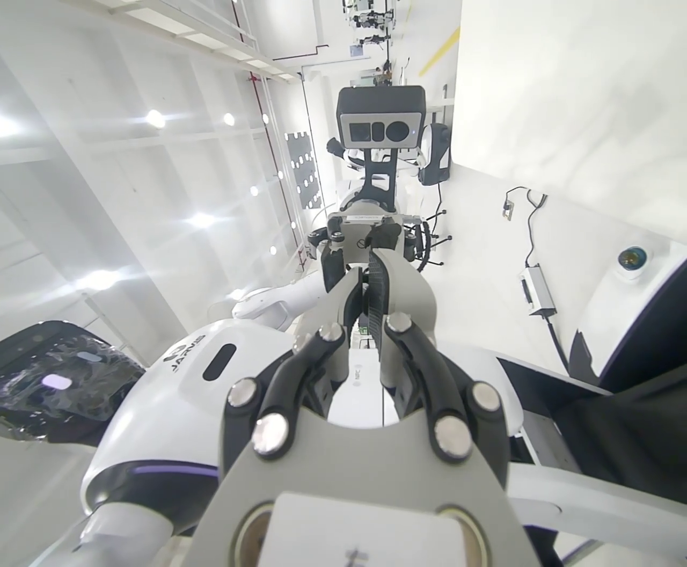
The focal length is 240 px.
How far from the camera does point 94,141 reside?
10.686 ft

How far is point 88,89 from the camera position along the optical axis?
3184mm

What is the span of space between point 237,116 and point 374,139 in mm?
6806

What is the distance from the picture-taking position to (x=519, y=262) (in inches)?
61.90

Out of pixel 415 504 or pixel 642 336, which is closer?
pixel 415 504

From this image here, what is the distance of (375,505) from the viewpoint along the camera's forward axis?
4.8cm

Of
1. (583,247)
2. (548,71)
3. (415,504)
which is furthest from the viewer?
(583,247)

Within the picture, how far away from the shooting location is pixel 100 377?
0.430 m

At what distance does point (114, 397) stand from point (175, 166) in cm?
512.6

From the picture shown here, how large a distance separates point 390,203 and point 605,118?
0.200 metres

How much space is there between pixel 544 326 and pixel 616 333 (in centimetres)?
87.8

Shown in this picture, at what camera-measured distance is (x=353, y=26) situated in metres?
5.104

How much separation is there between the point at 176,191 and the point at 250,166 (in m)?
1.969

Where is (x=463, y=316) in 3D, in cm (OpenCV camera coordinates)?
(109.1, 55.8, 260.5)

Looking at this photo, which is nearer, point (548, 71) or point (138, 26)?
point (548, 71)

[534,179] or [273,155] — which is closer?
[534,179]

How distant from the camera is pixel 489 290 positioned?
79.31 inches

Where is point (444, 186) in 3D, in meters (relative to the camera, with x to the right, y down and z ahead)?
(1.066, -1.050, 3.176)

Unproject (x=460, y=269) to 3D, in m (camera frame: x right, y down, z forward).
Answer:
(1.078, 0.042, 2.663)

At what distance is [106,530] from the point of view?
268mm

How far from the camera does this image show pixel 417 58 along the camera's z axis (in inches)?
148.66

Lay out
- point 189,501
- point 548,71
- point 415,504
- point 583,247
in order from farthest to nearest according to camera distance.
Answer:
point 583,247 > point 189,501 > point 548,71 > point 415,504

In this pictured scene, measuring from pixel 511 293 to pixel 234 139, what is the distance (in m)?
6.163
